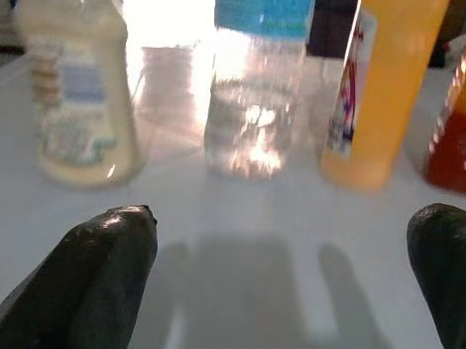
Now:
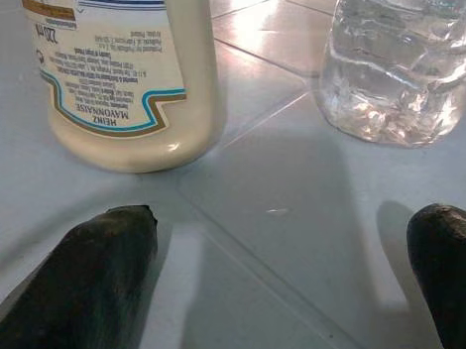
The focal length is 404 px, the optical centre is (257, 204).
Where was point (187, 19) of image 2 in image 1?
[116, 107]
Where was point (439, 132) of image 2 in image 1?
[271, 171]
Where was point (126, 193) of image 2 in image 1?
[80, 199]
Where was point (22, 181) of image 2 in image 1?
[19, 193]
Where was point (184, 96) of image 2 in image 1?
[115, 145]
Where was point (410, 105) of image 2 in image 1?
[249, 155]
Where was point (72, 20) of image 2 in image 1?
[58, 107]
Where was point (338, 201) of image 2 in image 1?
[202, 205]
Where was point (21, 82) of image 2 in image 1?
[17, 143]
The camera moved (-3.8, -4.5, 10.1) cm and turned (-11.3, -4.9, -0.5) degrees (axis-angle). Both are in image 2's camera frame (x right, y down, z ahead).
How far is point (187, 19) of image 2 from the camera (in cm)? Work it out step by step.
In image 1: (116, 107)
Lens distortion: small
With the camera's turn undone = (116, 107) rotated by (11.3, 4.9, 0.5) degrees = (147, 20)
Parallax in x = 147 - 187 = -40 px
Pixels from centre = 147 - 257 = -110 px
Depth = (focal length * move right - pixels from centre * move ahead) / parallax = (404 * (-3.8) - (-110) * 10.1) / (-40) = (-1535.2 - (-1111)) / (-40) = -424.2 / (-40) = 10.6 cm
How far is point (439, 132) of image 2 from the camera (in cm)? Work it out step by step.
In image 1: (271, 171)
Lens distortion: small
With the camera's turn undone = (271, 171) rotated by (11.3, 4.9, 0.5) degrees = (308, 88)
Parallax in x = 308 - 439 = -131 px
Pixels from centre = 308 - 257 = 51 px
Depth = (focal length * move right - pixels from centre * move ahead) / parallax = (404 * (-3.8) - 51 * 10.1) / (-131) = (-1535.2 - 515.1) / (-131) = -2050.3 / (-131) = 15.7 cm
